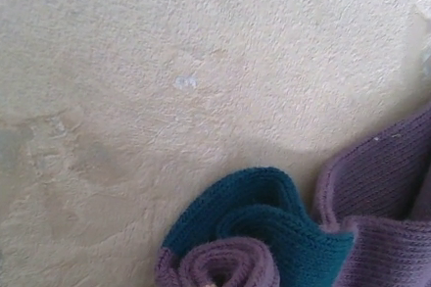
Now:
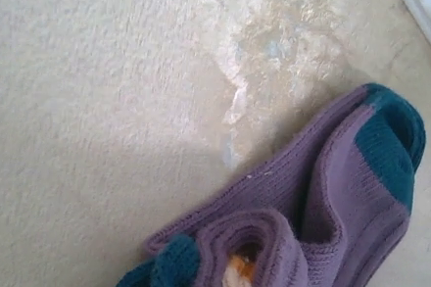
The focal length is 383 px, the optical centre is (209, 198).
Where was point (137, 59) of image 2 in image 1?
out of view
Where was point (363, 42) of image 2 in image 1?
out of view
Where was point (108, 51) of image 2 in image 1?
out of view
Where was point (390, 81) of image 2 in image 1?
out of view
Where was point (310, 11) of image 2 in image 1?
out of view
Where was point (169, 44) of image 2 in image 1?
out of view
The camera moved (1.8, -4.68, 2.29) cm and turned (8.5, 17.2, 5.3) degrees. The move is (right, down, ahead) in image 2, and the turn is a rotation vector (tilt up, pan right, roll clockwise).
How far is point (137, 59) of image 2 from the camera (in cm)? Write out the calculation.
Match in image 1: out of view, so can't triangulate
Estimated depth ≈ 9.3 cm
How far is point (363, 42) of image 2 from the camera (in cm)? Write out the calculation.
Match in image 1: out of view, so can't triangulate
Estimated depth ≈ 16.5 cm
